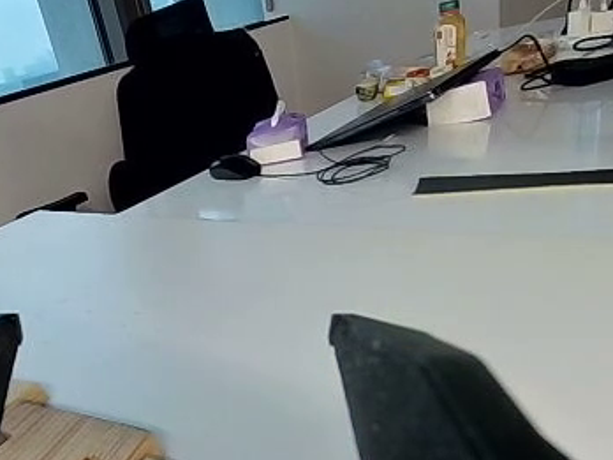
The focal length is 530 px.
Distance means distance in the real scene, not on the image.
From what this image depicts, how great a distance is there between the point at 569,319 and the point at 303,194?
0.44 meters

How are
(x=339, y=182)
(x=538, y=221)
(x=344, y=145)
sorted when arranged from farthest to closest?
(x=344, y=145) → (x=339, y=182) → (x=538, y=221)

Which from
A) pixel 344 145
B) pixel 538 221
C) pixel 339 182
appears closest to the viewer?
pixel 538 221

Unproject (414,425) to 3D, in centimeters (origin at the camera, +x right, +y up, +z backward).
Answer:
(1.5, -2.7, -7.5)

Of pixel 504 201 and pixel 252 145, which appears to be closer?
pixel 504 201

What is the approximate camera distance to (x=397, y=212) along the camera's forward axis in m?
0.66

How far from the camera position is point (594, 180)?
65.1 centimetres

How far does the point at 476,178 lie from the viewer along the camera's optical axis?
2.368 ft

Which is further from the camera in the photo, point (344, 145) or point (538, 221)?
point (344, 145)

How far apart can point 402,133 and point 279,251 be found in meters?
0.48

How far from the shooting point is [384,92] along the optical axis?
126.5 centimetres

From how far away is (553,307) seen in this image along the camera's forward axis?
1.403 ft

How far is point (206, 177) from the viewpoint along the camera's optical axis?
3.295 feet

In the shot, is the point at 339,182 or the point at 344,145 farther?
the point at 344,145

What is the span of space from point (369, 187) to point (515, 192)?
0.583 ft

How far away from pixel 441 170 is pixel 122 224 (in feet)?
1.53

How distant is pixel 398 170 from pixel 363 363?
2.441 feet

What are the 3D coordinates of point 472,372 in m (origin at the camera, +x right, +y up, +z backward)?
(0.021, -0.019, -0.075)

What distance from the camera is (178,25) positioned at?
5.276 ft

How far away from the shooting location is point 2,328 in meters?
0.09

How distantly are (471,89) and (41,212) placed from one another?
784mm

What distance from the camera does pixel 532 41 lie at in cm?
118.5

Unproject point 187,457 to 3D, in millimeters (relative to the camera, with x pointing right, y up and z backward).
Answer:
(-72, -142, -314)
